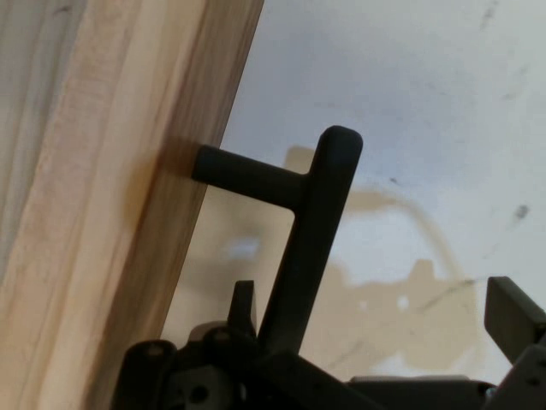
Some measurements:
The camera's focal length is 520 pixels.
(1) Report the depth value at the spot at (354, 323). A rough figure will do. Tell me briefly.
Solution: In camera coordinates, the spot at (354, 323) has a depth of 0.25m.
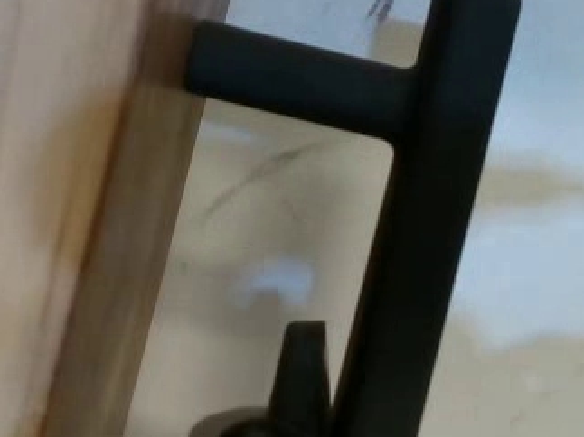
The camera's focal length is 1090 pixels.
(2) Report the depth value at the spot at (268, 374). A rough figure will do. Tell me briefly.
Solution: In camera coordinates, the spot at (268, 374) has a depth of 0.27m.
